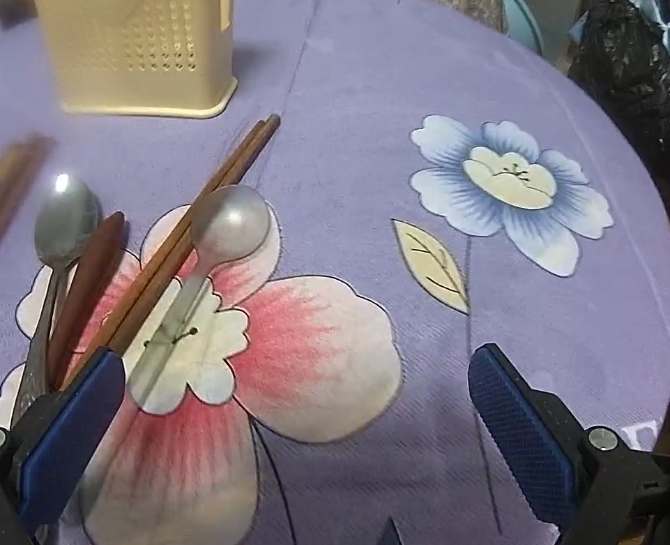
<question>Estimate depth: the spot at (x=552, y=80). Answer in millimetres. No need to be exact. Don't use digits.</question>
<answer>three hundred seventy-one millimetres</answer>
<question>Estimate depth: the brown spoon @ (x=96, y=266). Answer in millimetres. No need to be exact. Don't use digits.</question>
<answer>one hundred sixty-seven millimetres</answer>
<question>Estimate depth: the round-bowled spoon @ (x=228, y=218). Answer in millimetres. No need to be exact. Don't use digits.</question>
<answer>two hundred two millimetres</answer>
